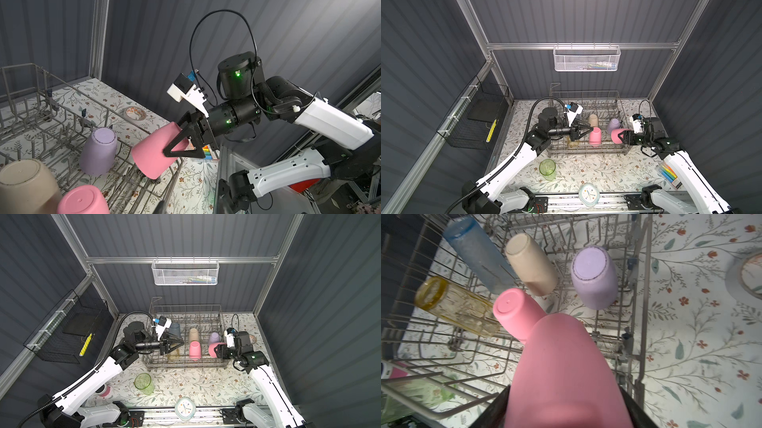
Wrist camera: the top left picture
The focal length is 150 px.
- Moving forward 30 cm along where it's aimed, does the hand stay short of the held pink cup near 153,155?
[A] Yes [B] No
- B
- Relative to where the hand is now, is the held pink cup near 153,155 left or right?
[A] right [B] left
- B
